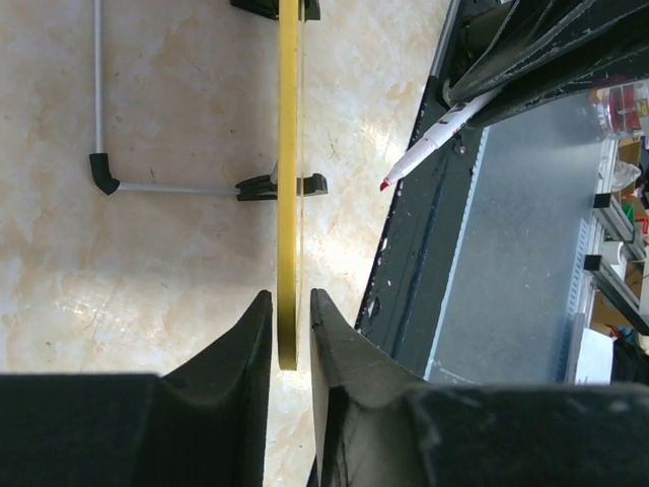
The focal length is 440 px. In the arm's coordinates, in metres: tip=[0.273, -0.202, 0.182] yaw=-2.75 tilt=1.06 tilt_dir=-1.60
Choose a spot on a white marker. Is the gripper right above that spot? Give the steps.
White marker: pixel (453, 121)
Going straight down, the gripper lands at: (138, 283)
Offset right in the picture ≈ 0.092 m
Offset up in the picture ≈ 0.080 m
Picture right, in the arm's axes = (cos(yaw), sin(yaw)) = (cos(-2.75), sin(-2.75)) = (-0.924, -0.382)
Picture up, in the arm's axes = (-sin(yaw), cos(yaw)) = (0.382, -0.924)
Move = offset right * picture right + offset up * picture up = 0.092 * (-0.924, -0.382) + 0.080 * (0.382, -0.924) = (-0.054, -0.109) m
Target = tip + move = (0.273, -0.202) + (-0.054, -0.109) = (0.219, -0.311) m
Distance to move = sqrt((-0.054)^2 + (-0.109)^2) = 0.122 m
Lined up (within 0.02 m)? 0.122 >= 0.02, so no
